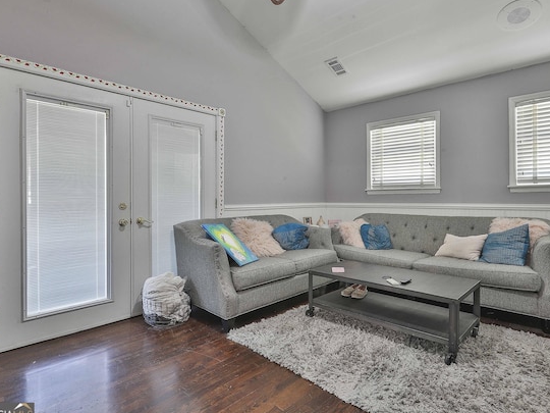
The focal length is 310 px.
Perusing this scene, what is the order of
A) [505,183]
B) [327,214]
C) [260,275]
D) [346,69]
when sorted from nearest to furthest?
[260,275] < [505,183] < [346,69] < [327,214]

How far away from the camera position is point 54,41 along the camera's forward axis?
2486 mm

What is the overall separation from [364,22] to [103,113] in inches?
105

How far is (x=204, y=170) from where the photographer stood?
3417mm

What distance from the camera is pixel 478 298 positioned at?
88.1 inches

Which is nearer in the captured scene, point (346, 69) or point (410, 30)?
point (410, 30)

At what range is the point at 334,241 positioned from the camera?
3.94 m

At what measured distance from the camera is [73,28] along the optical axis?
8.44 feet

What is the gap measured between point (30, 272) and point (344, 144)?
157 inches

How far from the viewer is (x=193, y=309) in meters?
3.07

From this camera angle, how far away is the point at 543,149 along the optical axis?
303cm

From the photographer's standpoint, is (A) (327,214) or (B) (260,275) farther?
(A) (327,214)

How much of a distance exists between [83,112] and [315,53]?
2637 mm

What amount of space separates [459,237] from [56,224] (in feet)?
12.3

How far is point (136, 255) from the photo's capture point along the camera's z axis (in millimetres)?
2938

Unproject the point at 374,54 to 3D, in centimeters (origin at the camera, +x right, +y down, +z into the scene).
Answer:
(116, -175, 352)

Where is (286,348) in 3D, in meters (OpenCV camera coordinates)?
(0.09, 0.98, 2.16)

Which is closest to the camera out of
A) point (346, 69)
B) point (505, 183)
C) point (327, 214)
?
point (505, 183)

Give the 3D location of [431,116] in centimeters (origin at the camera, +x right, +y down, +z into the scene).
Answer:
(199, -114, 382)

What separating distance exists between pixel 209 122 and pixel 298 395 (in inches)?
109

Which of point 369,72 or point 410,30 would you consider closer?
point 410,30

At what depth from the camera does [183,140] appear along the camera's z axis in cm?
327

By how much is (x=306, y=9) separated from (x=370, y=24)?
70cm
